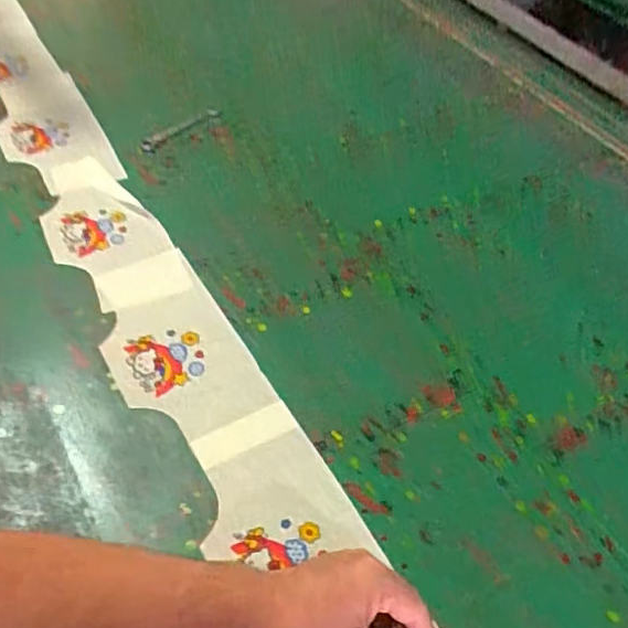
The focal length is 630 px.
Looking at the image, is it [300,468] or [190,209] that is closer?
[300,468]

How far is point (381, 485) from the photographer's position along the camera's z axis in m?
0.601

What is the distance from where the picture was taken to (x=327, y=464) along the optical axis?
1.979 feet

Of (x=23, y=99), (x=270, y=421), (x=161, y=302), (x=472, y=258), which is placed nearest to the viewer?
(x=270, y=421)

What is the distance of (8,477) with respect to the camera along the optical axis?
22.47 inches

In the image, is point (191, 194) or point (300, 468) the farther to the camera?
point (191, 194)

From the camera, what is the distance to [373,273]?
2.524ft

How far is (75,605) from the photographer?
0.404 metres

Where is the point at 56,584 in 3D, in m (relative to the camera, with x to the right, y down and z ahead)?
(-0.166, 0.174, 0.400)

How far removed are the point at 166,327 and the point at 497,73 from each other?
72.2cm

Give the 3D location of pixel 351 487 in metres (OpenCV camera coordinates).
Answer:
(0.035, 0.164, 0.593)

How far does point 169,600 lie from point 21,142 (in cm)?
71.1

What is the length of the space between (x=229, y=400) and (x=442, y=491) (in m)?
0.228

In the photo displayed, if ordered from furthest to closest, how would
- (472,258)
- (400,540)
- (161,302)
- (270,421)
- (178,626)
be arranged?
1. (472,258)
2. (161,302)
3. (270,421)
4. (400,540)
5. (178,626)

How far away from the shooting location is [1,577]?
1.265ft

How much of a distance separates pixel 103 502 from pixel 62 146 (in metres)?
0.533

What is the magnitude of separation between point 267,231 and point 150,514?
399 millimetres

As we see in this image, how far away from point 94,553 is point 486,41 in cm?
115.3

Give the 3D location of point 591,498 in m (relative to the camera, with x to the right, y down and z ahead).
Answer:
(0.270, 0.180, 0.614)

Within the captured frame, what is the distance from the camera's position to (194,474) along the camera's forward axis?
0.585m

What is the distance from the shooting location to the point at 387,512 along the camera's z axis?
585 mm

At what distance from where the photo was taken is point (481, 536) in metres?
0.583

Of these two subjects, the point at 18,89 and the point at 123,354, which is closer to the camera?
the point at 123,354
